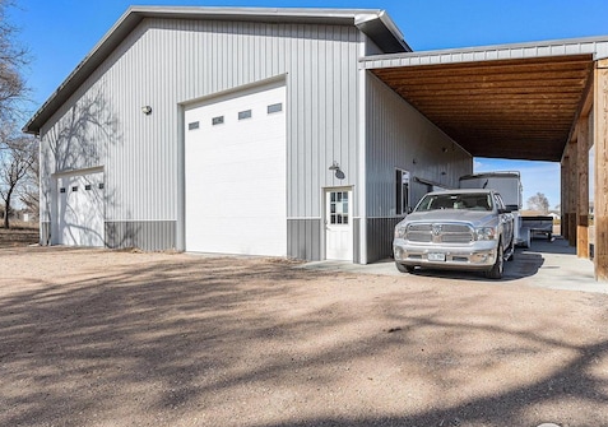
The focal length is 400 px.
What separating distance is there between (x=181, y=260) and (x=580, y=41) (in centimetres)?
1088

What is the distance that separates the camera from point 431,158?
17.2m

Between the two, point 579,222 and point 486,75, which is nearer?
point 486,75

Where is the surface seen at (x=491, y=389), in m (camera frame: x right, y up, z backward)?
(1.50, -1.42, -3.31)

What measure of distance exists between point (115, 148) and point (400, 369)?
15413mm

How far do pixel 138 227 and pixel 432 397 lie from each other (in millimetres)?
13969

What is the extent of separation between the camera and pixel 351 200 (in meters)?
10.9

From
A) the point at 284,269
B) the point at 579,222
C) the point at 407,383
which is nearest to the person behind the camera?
the point at 407,383

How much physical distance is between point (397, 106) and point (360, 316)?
8.96m

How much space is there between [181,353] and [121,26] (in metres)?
14.9

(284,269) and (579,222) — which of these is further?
(579,222)

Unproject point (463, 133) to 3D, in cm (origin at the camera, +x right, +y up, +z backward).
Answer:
(738, 374, -1913)

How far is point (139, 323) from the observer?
510cm

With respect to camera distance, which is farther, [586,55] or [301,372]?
[586,55]

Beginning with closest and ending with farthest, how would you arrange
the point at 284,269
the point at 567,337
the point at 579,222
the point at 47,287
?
the point at 567,337 → the point at 47,287 → the point at 284,269 → the point at 579,222

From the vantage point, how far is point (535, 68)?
32.0ft

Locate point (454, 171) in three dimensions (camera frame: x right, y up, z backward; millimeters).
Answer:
(7960, 2237, -21823)

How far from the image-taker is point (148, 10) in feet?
45.5

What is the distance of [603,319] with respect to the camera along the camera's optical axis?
5406 millimetres

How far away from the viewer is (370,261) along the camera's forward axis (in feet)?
35.8

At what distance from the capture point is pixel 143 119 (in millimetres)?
14880

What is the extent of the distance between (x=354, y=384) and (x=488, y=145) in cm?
2199

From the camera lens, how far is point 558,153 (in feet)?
78.0
